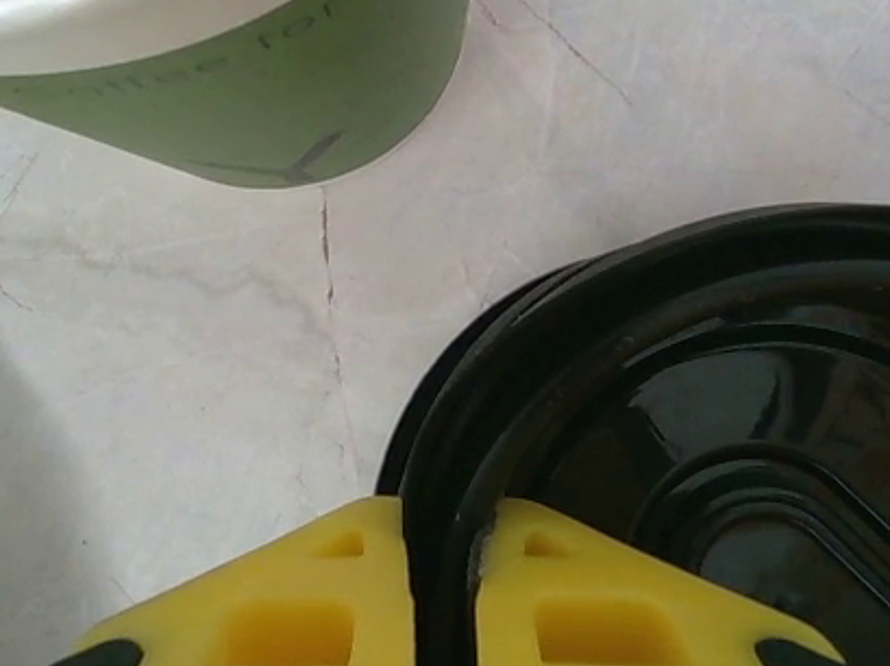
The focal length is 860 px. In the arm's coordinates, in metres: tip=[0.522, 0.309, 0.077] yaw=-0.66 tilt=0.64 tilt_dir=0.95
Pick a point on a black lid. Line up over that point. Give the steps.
Black lid: at (790, 421)
Spot straight below the gripper: (454, 485)
Error right in the picture ≈ 0.045 m
Error up in the picture ≈ 0.012 m
Picture right, in the arm's axes = (cos(yaw), sin(yaw)) = (cos(-0.66), sin(-0.66)) = (0.790, -0.613)
Picture up, in the arm's axes = (-sin(yaw), cos(yaw)) = (0.613, 0.790)
Move = error right × picture right + error up × picture up = 0.045 × (0.790, -0.613) + 0.012 × (0.613, 0.790) = (0.043, -0.018) m
Goal = tip + move = (0.522, 0.309) + (0.043, -0.018) = (0.565, 0.291) m
Length of the move = √(0.043² + (-0.018)²) = 0.047 m
Lined up already (within 0.02 m)? 0.047 ≥ 0.02, so no
